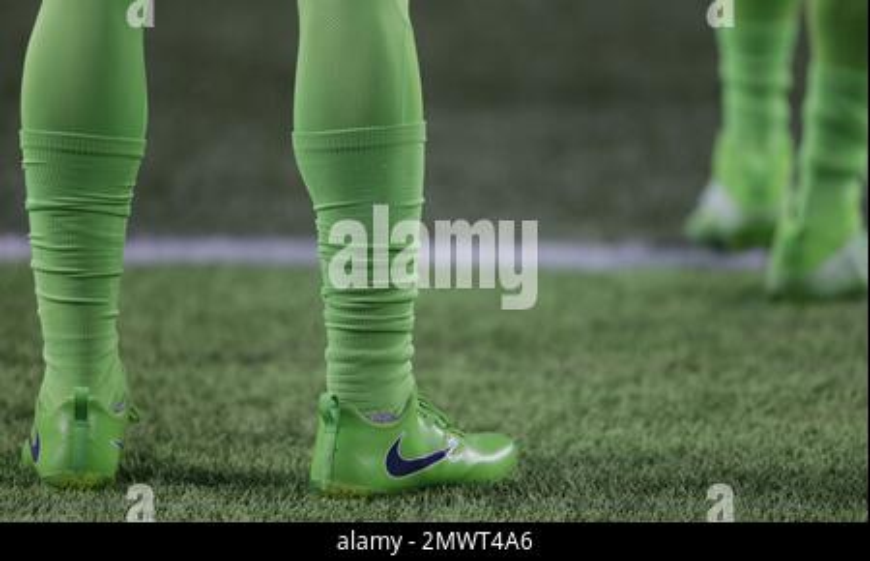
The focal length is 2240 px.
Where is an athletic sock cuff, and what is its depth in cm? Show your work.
Pixel: (360, 138)
Edges: (294, 144), (424, 132)
Apparent size = sqrt((424 - 294)^2 + (144 - 132)^2) = 131 px
True size: about 16.3 cm
Distance = focal length * true size / apparent size = 2240 * 16.3 / 131 = 278.7 cm
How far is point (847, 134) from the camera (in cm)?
432.4
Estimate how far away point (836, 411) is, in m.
3.445
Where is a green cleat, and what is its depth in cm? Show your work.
Pixel: (403, 451)
Edges: (316, 447), (517, 455)
Apparent size = sqrt((517 - 316)^2 + (455 - 447)^2) = 201 px
True size: about 25.9 cm
Distance = focal length * true size / apparent size = 2240 * 25.9 / 201 = 288.6 cm
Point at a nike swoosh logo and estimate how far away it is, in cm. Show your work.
Pixel: (410, 463)
Edges: (387, 463), (449, 453)
Apparent size = sqrt((449 - 387)^2 + (463 - 453)^2) = 63 px
True size: about 8.1 cm
Distance = focal length * true size / apparent size = 2240 * 8.1 / 63 = 288.0 cm
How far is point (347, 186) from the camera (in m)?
2.817
